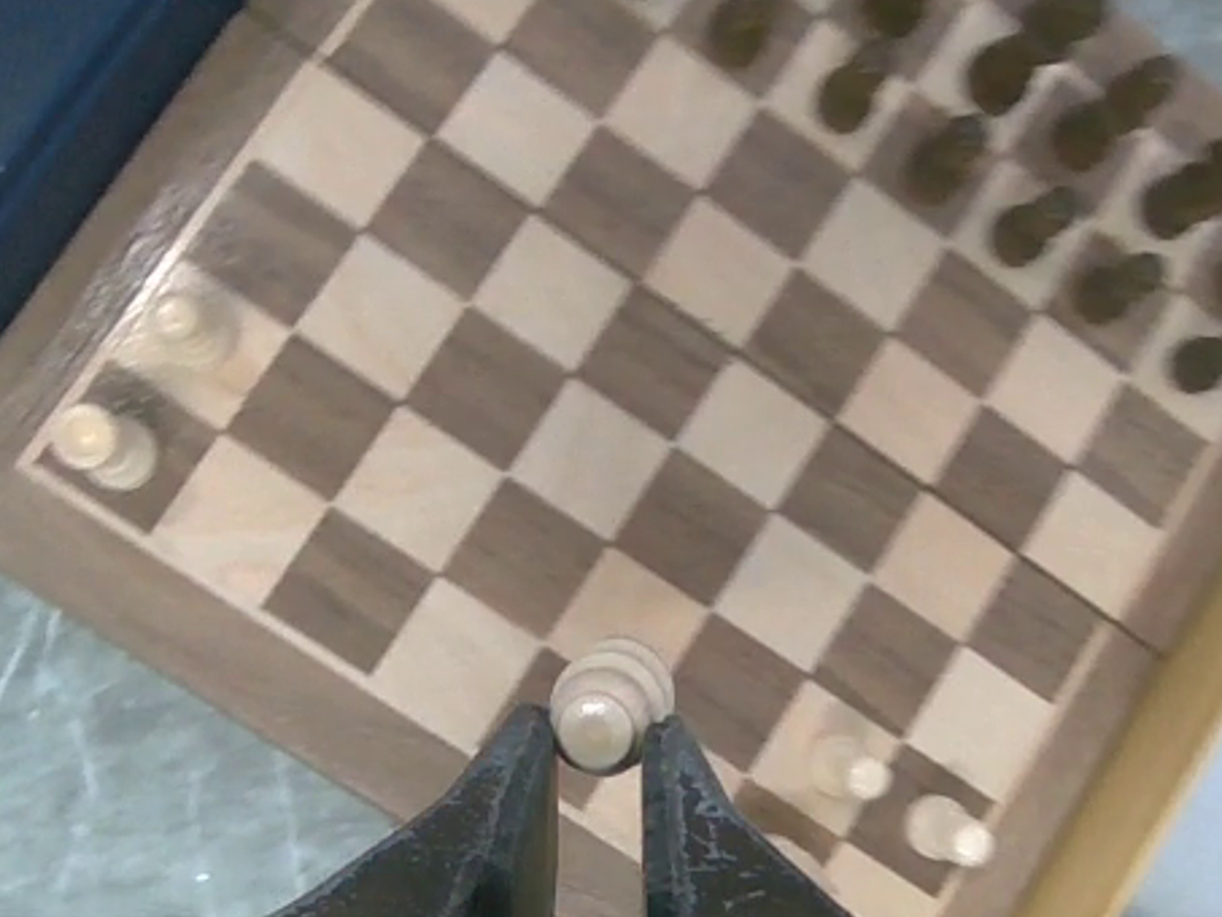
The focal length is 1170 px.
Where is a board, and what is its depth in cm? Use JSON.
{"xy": [559, 360], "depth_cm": 29.0}
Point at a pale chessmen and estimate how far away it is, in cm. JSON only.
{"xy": [98, 440], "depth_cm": 24.3}
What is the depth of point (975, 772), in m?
0.31
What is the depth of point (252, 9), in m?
0.28
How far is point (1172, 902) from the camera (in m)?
0.34
